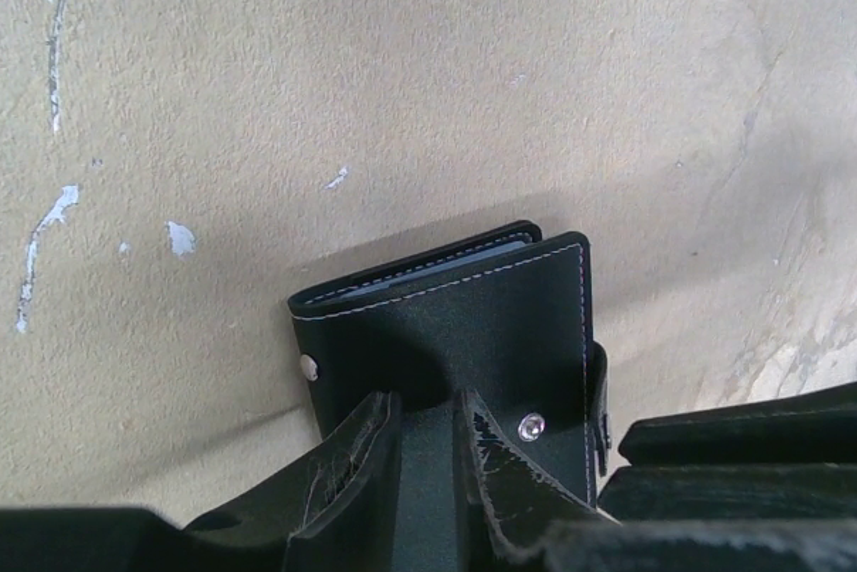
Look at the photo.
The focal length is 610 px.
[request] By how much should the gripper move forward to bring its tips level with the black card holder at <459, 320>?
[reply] About 1.8cm.
